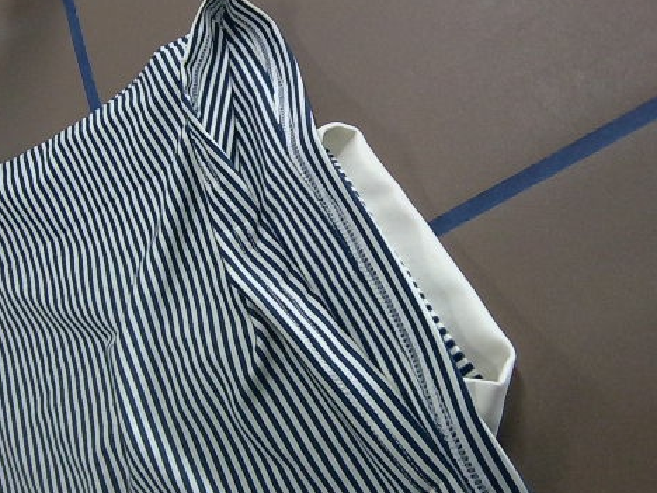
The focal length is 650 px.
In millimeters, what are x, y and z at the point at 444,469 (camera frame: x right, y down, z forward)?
(51, 99, 289)

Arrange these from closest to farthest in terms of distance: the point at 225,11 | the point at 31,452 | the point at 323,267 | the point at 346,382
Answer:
the point at 346,382, the point at 323,267, the point at 31,452, the point at 225,11

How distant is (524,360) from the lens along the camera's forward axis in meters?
0.303

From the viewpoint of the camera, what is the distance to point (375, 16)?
393 millimetres

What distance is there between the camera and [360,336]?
33.0 centimetres

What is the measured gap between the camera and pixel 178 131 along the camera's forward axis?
427mm

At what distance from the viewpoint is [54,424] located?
39.7cm

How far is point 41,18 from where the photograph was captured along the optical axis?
0.528 m

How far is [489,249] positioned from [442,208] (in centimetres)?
3.3

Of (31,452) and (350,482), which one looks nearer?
(350,482)

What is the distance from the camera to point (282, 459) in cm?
32.9

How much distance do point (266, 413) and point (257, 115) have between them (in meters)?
0.177

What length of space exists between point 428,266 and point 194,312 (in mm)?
139

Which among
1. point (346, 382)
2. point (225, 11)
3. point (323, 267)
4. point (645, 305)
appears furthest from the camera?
point (225, 11)

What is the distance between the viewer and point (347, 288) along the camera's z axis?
337mm

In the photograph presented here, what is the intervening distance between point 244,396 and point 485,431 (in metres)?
0.125

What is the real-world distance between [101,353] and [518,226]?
0.261 m

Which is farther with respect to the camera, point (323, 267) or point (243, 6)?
point (243, 6)

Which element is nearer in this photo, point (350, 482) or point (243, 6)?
point (350, 482)

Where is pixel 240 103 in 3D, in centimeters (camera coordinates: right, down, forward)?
(-5.6, -9.2, 41.6)

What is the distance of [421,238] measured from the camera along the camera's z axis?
1.090ft

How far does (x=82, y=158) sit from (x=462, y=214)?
27.0cm

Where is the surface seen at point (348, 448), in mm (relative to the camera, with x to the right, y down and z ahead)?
(10, 99, 319)
